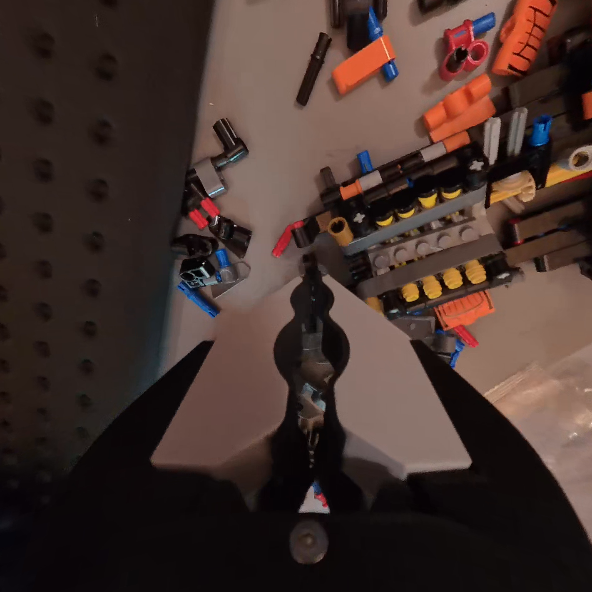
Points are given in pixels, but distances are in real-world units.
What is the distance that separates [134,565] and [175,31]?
0.504 feet

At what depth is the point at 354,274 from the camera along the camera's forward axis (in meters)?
0.141

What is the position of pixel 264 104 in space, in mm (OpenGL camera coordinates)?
(-12, 78, -142)

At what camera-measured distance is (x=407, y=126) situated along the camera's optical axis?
13.6 cm

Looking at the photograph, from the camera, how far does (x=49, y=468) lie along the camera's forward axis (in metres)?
0.202

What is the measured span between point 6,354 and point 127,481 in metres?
0.167

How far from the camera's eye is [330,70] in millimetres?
135

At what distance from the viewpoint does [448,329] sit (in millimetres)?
156

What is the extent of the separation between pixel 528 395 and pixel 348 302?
126 mm

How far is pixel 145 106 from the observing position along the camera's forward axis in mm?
131

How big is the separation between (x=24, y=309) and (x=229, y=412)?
150 mm

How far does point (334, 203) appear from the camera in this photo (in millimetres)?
136

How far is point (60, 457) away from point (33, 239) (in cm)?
12.7

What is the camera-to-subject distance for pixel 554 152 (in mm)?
121

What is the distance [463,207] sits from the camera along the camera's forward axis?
0.388 feet

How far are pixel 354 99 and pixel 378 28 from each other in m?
0.023

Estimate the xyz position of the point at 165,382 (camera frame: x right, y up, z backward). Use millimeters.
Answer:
(-31, -21, -82)

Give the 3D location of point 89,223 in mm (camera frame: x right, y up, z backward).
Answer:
(-86, 30, -147)
